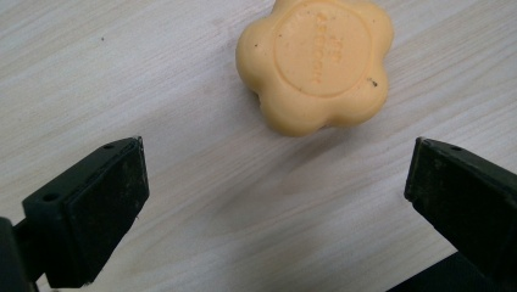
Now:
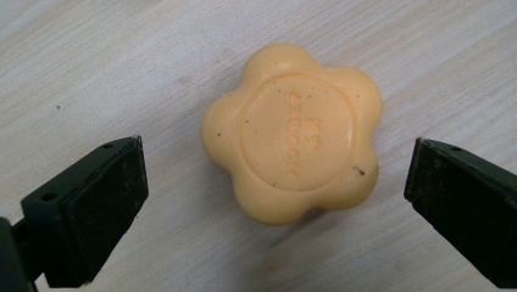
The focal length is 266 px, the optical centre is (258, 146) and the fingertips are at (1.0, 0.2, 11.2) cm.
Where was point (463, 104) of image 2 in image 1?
[461, 55]
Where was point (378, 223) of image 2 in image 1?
[383, 156]
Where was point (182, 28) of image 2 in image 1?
out of view
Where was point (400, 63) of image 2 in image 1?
[407, 18]
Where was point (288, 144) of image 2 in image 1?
[314, 56]
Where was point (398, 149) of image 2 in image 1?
[403, 92]
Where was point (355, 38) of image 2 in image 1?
out of view
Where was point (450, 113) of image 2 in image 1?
[449, 63]
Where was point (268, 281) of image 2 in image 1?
[283, 204]
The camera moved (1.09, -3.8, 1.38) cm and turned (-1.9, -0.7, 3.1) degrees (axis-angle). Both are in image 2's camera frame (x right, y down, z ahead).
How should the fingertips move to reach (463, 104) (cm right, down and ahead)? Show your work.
Match in image 1: (461, 55)
Lens distortion: small
Without the rotation = (461, 55) rotated by (1.9, 0.7, -3.1) degrees = (463, 33)
Disparity in y = 33 - 104 = -71 px
Pixels from centre = 33 - 146 = -113 px
Depth = (focal length · move down - pixels from centre · move ahead) / disparity = (266 · (-3.8) - (-113) · 1.38) / (-71) = (-1010.8 - (-155.94)) / (-71) = -854.86 / (-71) = 12.0 cm
Right of the camera ≈ 9.4 cm
Down from the camera ≈ -1.9 cm
Offset = (right, down, depth) - fingertips = (9.4, -1.9, 12.0) - (1.0, 0.2, 11.2) = (8.4, -2.1, 0.8) cm
Between the fingers? no
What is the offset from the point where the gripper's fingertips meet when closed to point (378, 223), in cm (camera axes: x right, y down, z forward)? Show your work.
Match in image 1: (383, 156)
Lens distortion: small
Without the rotation = (383, 156) rotated by (1.9, 0.7, -3.1) degrees = (387, 140)
Disparity in y = 140 - 223 = -83 px
Pixels from centre = 140 - 146 = -6 px
Depth = (focal length · move down - pixels from centre · move ahead) / disparity = (266 · (-3.8) - (-6) · 1.38) / (-83) = (-1010.8 - (-8.28)) / (-83) = -1002.52 / (-83) = 12.1 cm
Right of the camera = (x - centre x) · depth / focal length = (378 - 258) · 12.1 / 266 = 5.5 cm
Down from the camera = (y - centre y) · depth / focal length = (223 - 146) · 12.1 / 266 = 3.5 cm
Offset = (right, down, depth) - fingertips = (5.5, 3.5, 12.1) - (1.0, 0.2, 11.2) = (4.5, 3.3, 0.9) cm
Between the fingers? no
